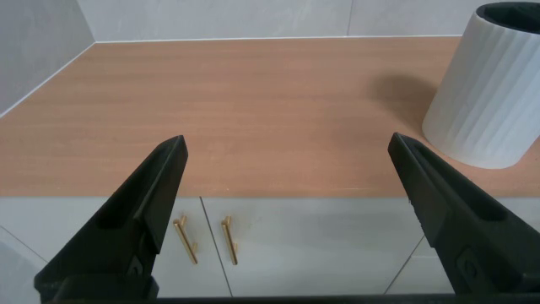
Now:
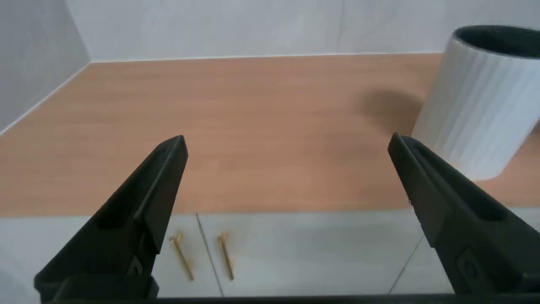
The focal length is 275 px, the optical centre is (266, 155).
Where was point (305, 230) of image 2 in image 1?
[310, 216]
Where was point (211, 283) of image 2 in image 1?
[215, 267]
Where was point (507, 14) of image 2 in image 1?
out of view
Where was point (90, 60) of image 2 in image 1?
[94, 40]
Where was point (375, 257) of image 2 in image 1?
[380, 245]
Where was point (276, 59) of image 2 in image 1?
[284, 41]
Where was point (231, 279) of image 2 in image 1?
[235, 263]
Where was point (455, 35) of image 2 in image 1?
[478, 13]
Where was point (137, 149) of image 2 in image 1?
[140, 130]
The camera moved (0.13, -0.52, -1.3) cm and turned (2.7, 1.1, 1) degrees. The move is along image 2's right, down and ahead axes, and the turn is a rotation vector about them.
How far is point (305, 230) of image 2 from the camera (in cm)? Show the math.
Same point in image 1: (310, 216)
Lens distortion: small
With the camera's turn undone = (310, 216) rotated by (-2.7, -1.1, -1) degrees = (306, 229)
Shift in x = 306 - 305 = 1 px, too small to triangulate
Depth by eye ≈ 44.8 cm
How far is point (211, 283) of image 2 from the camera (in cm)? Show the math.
Same point in image 1: (215, 267)
Lens distortion: small
With the camera's turn undone = (215, 267) rotated by (-2.7, -1.1, -1) degrees = (211, 284)
Shift in y = 284 - 283 = 1 px, too small to triangulate
Depth by eye ≈ 61.9 cm
